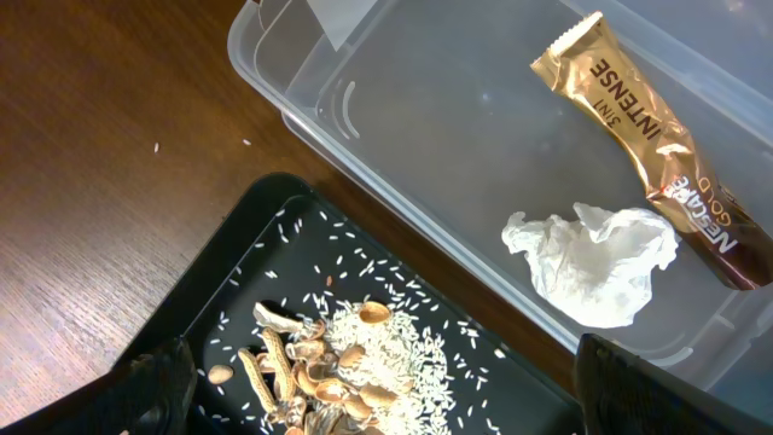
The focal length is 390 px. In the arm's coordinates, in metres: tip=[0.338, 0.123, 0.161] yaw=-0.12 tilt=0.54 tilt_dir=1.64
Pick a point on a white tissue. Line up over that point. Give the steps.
White tissue: pixel (594, 255)
Going straight down, the gripper lands at: (413, 287)
Gap right in the image ≈ 0.096 m
Gap up in the image ≈ 0.024 m
Image right, in the arm's axes = (cos(yaw), sin(yaw)) = (cos(-0.12), sin(-0.12)) = (0.993, -0.120)
Image up, in the arm's axes = (-sin(yaw), cos(yaw)) = (0.120, 0.993)
Move = gap right × image right + gap up × image up = 0.096 × (0.993, -0.120) + 0.024 × (0.120, 0.993) = (0.098, 0.012) m
Goal = tip + move = (0.338, 0.123) + (0.098, 0.012) = (0.436, 0.135) m
Distance to move = √(0.098² + 0.012²) = 0.099 m
Already lined up (within 0.02 m)? 0.099 ≥ 0.02, so no
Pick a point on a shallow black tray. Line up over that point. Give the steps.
Shallow black tray: pixel (221, 288)
Going straight down, the gripper lands at: (413, 287)
Gap right in the image ≈ -0.136 m
Gap up in the image ≈ -0.003 m
Image right, in the arm's axes = (cos(yaw), sin(yaw)) = (cos(-0.12), sin(-0.12)) = (0.993, -0.120)
Image up, in the arm's axes = (-sin(yaw), cos(yaw)) = (0.120, 0.993)
Move = gap right × image right + gap up × image up = -0.136 × (0.993, -0.120) + (-0.003) × (0.120, 0.993) = (-0.135, 0.013) m
Goal = tip + move = (0.338, 0.123) + (-0.135, 0.013) = (0.203, 0.136) m
Distance to move = √((-0.135)² + 0.013²) = 0.136 m
Already lined up (within 0.02 m)? 0.136 ≥ 0.02, so no
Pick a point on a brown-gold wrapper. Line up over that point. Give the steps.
Brown-gold wrapper: pixel (583, 67)
Going straight down, the gripper lands at: (413, 287)
Gap right in the image ≈ 0.101 m
Gap up in the image ≈ 0.133 m
Image right, in the arm's axes = (cos(yaw), sin(yaw)) = (cos(-0.12), sin(-0.12)) = (0.993, -0.120)
Image up, in the arm's axes = (-sin(yaw), cos(yaw)) = (0.120, 0.993)
Move = gap right × image right + gap up × image up = 0.101 × (0.993, -0.120) + 0.133 × (0.120, 0.993) = (0.116, 0.120) m
Goal = tip + move = (0.338, 0.123) + (0.116, 0.120) = (0.454, 0.243) m
Distance to move = √(0.116² + 0.120²) = 0.167 m
Already lined up (within 0.02 m)? 0.167 ≥ 0.02, so no
